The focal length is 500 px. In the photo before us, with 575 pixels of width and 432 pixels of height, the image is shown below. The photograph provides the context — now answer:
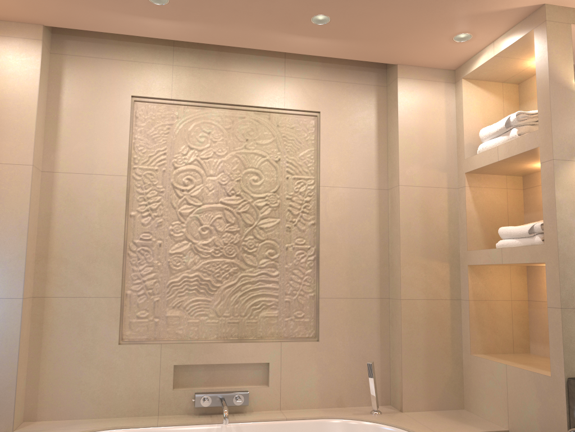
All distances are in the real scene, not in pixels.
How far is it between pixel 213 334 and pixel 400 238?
45.5 inches

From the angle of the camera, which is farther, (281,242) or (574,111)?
(281,242)

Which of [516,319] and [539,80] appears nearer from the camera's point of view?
[539,80]

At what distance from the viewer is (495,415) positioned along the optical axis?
2.49 m

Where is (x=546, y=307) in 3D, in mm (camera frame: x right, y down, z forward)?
(1401, 494, 2698)

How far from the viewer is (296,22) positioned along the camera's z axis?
246 cm

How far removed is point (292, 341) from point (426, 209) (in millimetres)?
1067

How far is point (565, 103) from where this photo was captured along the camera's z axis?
2.22m

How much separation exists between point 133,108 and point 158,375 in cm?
143

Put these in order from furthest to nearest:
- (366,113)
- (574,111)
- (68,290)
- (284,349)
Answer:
(366,113) > (284,349) > (68,290) > (574,111)

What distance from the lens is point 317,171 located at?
291 centimetres

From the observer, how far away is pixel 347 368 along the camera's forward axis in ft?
9.18

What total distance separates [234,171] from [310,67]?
778mm

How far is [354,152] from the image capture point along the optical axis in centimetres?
296

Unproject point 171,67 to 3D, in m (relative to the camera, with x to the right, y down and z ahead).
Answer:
(-0.65, -0.83, 2.78)

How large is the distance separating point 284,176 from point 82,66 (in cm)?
124

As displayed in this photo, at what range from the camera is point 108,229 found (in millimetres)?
2608

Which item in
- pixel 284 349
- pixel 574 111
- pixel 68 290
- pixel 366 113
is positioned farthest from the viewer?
pixel 366 113

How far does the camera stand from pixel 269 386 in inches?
106

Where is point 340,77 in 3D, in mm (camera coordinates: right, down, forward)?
(316, -828, 2992)

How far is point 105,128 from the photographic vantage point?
8.74 feet

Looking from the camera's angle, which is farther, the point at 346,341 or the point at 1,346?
the point at 346,341

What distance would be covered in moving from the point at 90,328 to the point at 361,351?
1.46 metres
